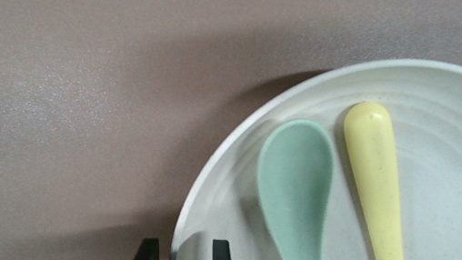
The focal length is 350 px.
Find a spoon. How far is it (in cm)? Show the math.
Location: (296, 158)
Opposite edges: (259, 201), (325, 208)
Size in pixels = √((325 − 259)² + (208 − 201)²) = 66 px
Real size ≈ 3.2 cm
Distance from the camera = focal length × real size / size in pixels = 350 × 3.2 / 66 = 17.0 cm
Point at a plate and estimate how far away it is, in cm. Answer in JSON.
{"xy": [438, 104], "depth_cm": 15.9}
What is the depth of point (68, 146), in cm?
16.8
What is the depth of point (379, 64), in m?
0.146
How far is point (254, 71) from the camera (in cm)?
16.9
